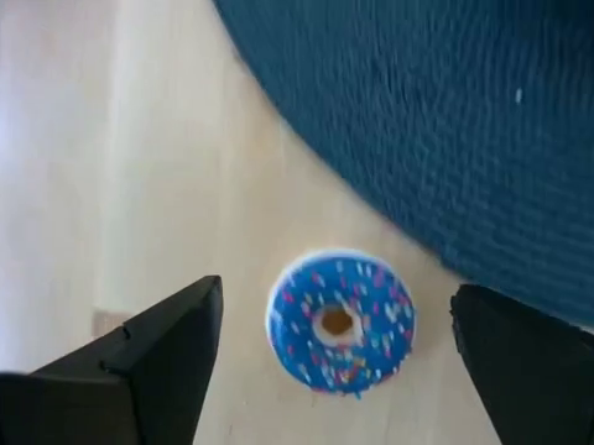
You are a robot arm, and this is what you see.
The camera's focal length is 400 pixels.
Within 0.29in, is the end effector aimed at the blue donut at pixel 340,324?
No
